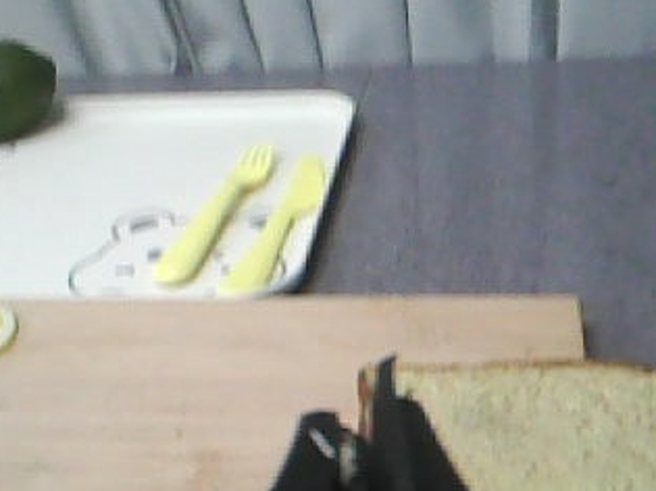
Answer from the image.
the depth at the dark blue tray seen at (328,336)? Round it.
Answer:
dark blue tray not visible
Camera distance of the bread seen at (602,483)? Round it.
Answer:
0.34 metres
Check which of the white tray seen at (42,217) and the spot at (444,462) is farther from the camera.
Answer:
the white tray seen at (42,217)
